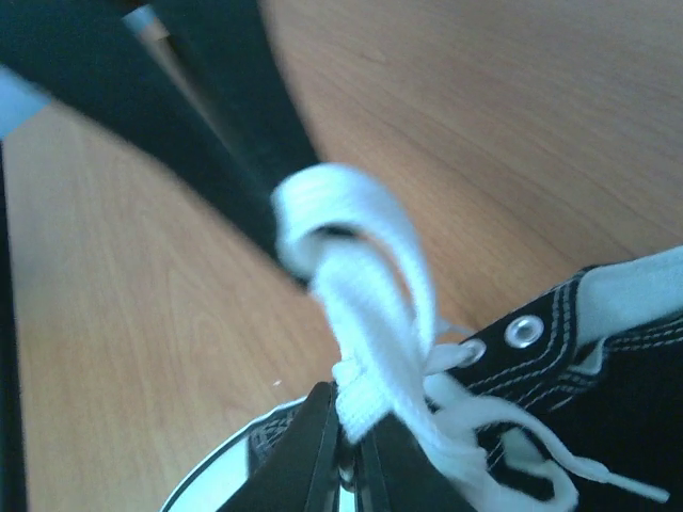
What's the distance from my viewpoint to pixel 22,408? Give it in m.

0.260 m

What is the depth value of pixel 48,485? Give it in m.

0.225 m

In this image, which is closer: pixel 110,376 or pixel 163,458?

pixel 163,458

Pixel 310,265 or pixel 249,395: which one is farther away from the camera?

pixel 249,395

Where along the depth axis is pixel 143,495, counting from the camera? Give it in m.

0.202 m

